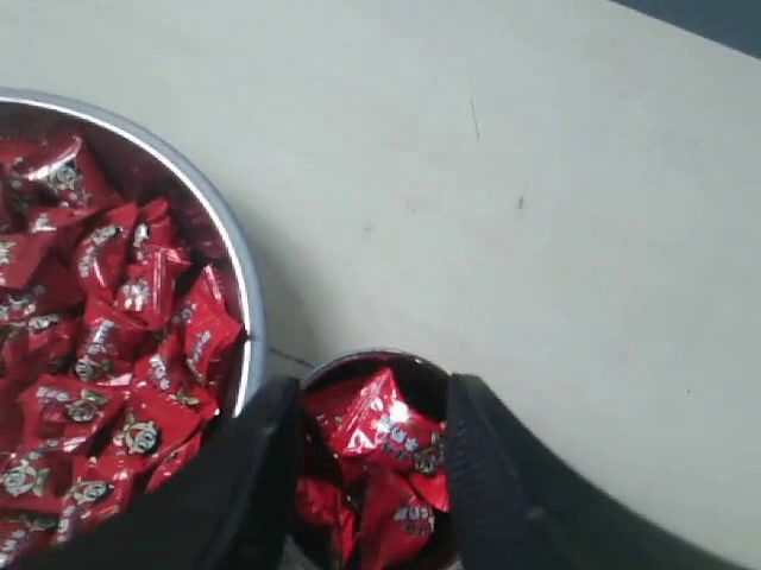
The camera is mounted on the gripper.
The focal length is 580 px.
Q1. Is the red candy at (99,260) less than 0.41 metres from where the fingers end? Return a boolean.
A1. True

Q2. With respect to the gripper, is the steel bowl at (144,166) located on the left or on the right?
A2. Left.

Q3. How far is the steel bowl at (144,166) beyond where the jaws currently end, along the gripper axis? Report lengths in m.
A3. Approx. 0.150 metres.

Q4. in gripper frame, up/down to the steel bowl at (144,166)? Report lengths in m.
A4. Up: 0.021 metres.

